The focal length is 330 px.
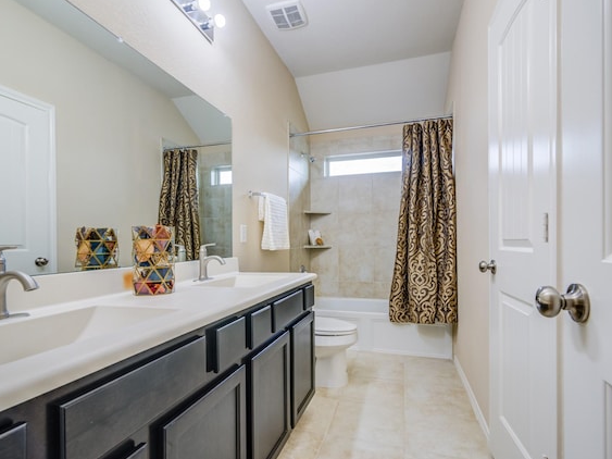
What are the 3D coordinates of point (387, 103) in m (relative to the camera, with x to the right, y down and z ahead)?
(0.82, -1.27, 3.34)

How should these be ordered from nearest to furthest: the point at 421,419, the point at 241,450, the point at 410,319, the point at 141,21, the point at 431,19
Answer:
the point at 241,450 < the point at 141,21 < the point at 421,419 < the point at 431,19 < the point at 410,319

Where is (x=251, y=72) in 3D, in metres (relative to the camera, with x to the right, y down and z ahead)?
(-0.39, -1.13, 2.33)

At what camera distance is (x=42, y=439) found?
19.2 inches

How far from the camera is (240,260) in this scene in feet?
6.91

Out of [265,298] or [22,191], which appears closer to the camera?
[22,191]

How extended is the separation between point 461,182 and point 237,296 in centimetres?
194

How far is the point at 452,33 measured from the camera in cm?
258

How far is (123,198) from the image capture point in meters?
1.26

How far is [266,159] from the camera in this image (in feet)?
8.31

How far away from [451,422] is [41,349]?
1.93 m

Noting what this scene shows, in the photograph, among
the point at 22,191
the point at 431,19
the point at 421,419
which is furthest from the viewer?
the point at 431,19

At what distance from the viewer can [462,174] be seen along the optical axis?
2.33m

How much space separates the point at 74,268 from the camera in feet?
3.45

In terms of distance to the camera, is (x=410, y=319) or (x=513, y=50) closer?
(x=513, y=50)

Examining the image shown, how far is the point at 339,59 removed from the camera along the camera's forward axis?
2909 mm

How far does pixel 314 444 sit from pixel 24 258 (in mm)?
1470

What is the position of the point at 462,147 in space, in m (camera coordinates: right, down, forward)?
(1.09, -0.58, 2.33)

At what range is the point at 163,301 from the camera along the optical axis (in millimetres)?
1039

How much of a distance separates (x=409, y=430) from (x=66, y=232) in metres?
1.83

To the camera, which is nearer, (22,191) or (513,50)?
(22,191)

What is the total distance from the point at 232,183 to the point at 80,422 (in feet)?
5.20

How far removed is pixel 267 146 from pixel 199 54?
919 mm
